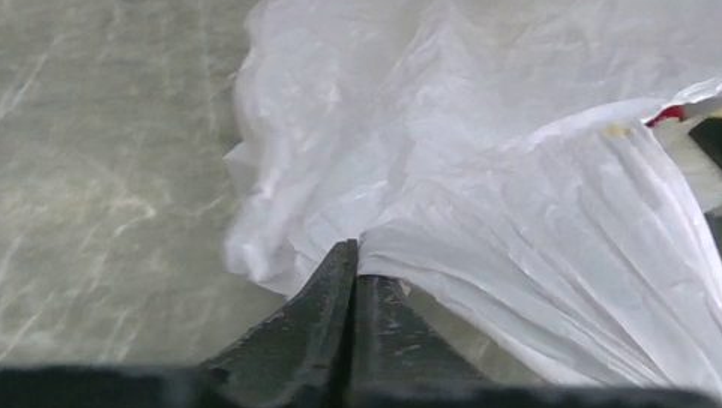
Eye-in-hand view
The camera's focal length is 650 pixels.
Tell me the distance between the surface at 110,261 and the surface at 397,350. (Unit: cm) 30.4 cm
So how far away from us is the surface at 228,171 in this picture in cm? 38.0 cm
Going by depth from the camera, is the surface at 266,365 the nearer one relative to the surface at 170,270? yes
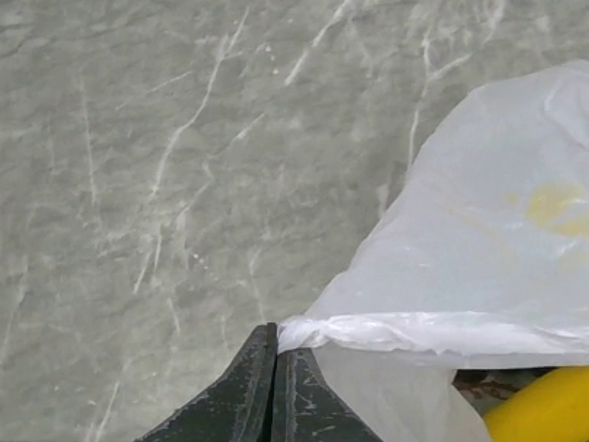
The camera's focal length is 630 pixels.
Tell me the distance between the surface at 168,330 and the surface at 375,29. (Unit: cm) 21.4 cm
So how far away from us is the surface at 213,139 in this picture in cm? 37.3 cm
